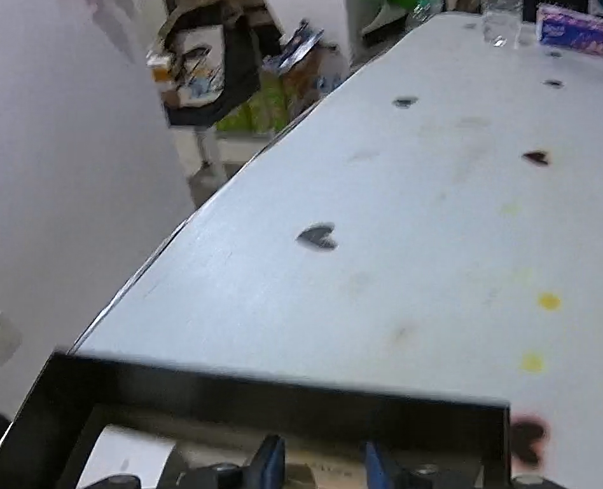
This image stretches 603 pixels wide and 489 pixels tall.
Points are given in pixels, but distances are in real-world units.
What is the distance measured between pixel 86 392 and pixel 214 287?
12.2 centimetres

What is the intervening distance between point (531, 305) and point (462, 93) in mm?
341

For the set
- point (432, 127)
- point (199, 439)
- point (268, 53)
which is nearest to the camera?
point (199, 439)

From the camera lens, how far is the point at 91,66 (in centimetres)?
101.9

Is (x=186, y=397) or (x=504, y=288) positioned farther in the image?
(x=504, y=288)

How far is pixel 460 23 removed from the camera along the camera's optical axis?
0.791 metres

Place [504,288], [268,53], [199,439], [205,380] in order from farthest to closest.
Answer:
1. [268,53]
2. [504,288]
3. [199,439]
4. [205,380]

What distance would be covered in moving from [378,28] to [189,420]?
6.899ft

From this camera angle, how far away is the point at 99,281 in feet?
3.876

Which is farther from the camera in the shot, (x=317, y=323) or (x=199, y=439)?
(x=317, y=323)

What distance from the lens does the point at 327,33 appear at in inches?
78.56

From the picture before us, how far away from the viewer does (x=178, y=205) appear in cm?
141.0

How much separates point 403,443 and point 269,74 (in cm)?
178.1

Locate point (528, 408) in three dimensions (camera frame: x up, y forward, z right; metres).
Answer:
(-0.079, 0.208, 0.115)

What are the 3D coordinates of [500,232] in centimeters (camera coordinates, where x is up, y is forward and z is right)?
(1.2, 31.6, 14.0)

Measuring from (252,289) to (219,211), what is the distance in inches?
3.99

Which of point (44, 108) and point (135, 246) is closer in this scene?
point (44, 108)

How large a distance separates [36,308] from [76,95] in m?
0.512

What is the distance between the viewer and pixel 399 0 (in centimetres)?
194.5

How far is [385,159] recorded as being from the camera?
40.9 centimetres

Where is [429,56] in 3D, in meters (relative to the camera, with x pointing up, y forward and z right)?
(0.282, 0.637, 0.178)

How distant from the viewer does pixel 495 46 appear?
0.671 m

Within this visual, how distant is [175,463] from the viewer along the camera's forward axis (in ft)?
0.616
